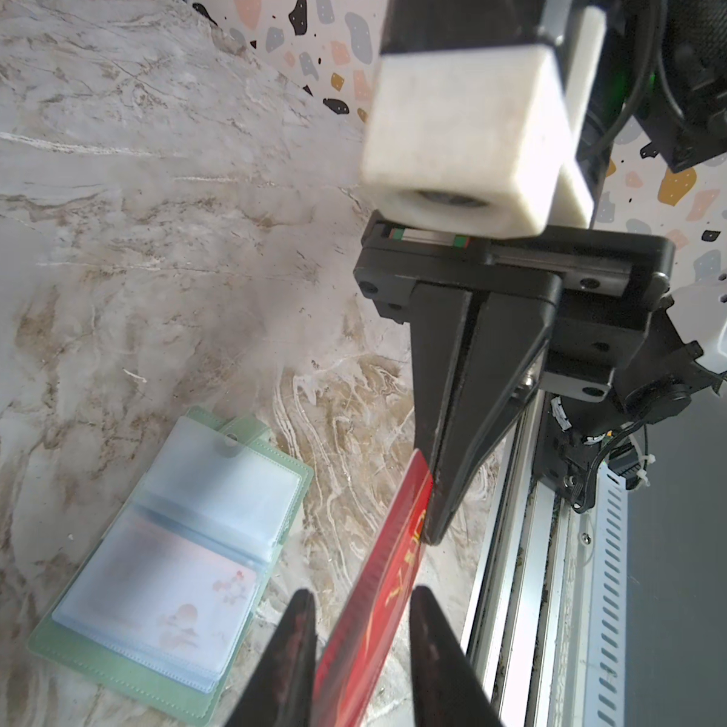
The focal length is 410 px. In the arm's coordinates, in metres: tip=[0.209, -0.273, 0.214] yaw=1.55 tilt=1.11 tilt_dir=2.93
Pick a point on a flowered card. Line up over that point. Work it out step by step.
Flowered card: at (165, 598)
Where the gripper would land: (335, 628)
Gap right in the image ≈ -0.049 m
Gap up in the image ≈ 0.029 m
Image right, in the arm's axes = (cos(yaw), sin(yaw)) = (cos(1.55), sin(1.55)) = (0.021, 1.000)
Image up, in the arm's axes = (-sin(yaw), cos(yaw)) = (-1.000, 0.021)
Move = gap right * image right + gap up * image up = -0.049 * (0.021, 1.000) + 0.029 * (-1.000, 0.021) = (-0.030, -0.048) m
Target = tip + move = (0.209, -0.273) + (-0.030, -0.048) = (0.179, -0.321) m
Length of the move = sqrt((-0.030)^2 + (-0.048)^2) = 0.057 m
Lined up before moving (within 0.02 m)? 0.057 >= 0.02, so no
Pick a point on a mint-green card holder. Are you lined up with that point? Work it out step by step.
Mint-green card holder: at (221, 485)
Where the gripper would land: (335, 628)
Gap right in the image ≈ -0.029 m
Gap up in the image ≈ 0.094 m
Image right, in the arm's axes = (cos(yaw), sin(yaw)) = (cos(1.55), sin(1.55)) = (0.021, 1.000)
Image up, in the arm's axes = (-sin(yaw), cos(yaw)) = (-1.000, 0.021)
Move = gap right * image right + gap up * image up = -0.029 * (0.021, 1.000) + 0.094 * (-1.000, 0.021) = (-0.095, -0.027) m
Target = tip + move = (0.209, -0.273) + (-0.095, -0.027) = (0.114, -0.300) m
Length of the move = sqrt((-0.095)^2 + (-0.027)^2) = 0.099 m
Lined up (within 0.02 m)? 0.099 >= 0.02, so no
